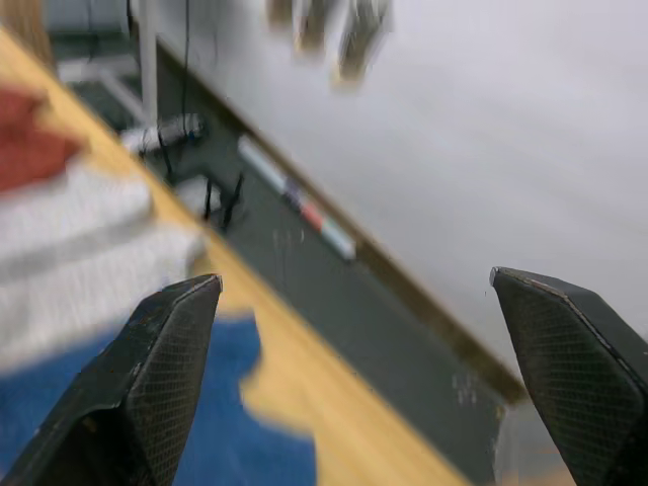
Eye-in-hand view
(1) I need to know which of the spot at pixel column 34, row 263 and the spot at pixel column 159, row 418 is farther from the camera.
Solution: The spot at pixel column 34, row 263.
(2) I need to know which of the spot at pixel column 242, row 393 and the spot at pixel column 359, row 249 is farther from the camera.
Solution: The spot at pixel column 359, row 249.
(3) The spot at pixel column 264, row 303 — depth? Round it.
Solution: 33 cm.
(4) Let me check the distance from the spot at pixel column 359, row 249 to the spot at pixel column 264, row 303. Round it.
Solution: 96 cm.
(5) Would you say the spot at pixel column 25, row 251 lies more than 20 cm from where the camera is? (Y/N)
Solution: Y.
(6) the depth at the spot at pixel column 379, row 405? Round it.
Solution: 30 cm.
